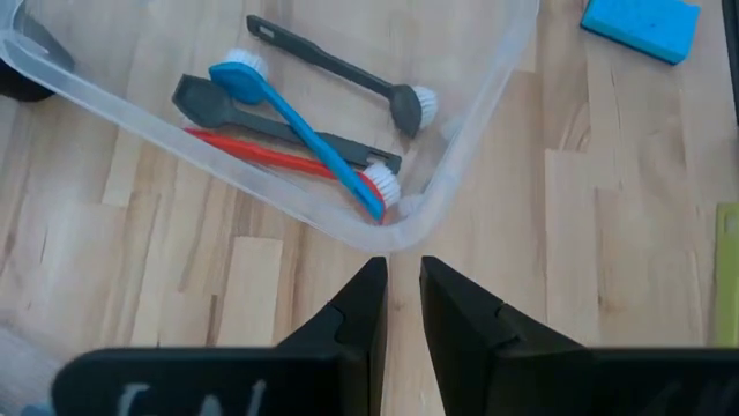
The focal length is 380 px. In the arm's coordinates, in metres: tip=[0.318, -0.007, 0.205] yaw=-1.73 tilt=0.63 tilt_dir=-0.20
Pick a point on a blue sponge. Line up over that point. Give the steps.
Blue sponge: pixel (650, 24)
Spot straight below the gripper: (378, 305)
Offset right in the image ≈ 0.269 m
Offset up in the image ≈ 0.269 m
Image right, in the arm's axes = (cos(yaw), sin(yaw)) = (cos(-1.73), sin(-1.73)) = (-0.159, -0.987)
Image up, in the arm's axes = (-sin(yaw), cos(yaw)) = (0.987, -0.159)
Move = offset right * image right + offset up * image up = 0.269 * (-0.159, -0.987) + 0.269 * (0.987, -0.159) = (0.223, -0.308) m
Target = tip + move = (0.318, -0.007) + (0.223, -0.308) = (0.541, -0.315) m
Distance to move = sqrt(0.223^2 + (-0.308)^2) = 0.380 m
Lined up already (within 0.02 m)? 0.380 >= 0.02, so no
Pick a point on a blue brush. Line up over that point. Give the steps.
Blue brush: pixel (239, 74)
Spot straight below the gripper: (378, 305)
Offset right in the image ≈ -0.119 m
Offset up in the image ≈ 0.185 m
Image right, in the arm's axes = (cos(yaw), sin(yaw)) = (cos(-1.73), sin(-1.73)) = (-0.159, -0.987)
Image up, in the arm's axes = (-sin(yaw), cos(yaw)) = (0.987, -0.159)
Move = offset right * image right + offset up * image up = -0.119 * (-0.159, -0.987) + 0.185 * (0.987, -0.159) = (0.202, 0.088) m
Target = tip + move = (0.318, -0.007) + (0.202, 0.088) = (0.520, 0.081) m
Distance to move = sqrt(0.202^2 + 0.088^2) = 0.220 m
Lined up already (within 0.02 m)? 0.220 >= 0.02, so no
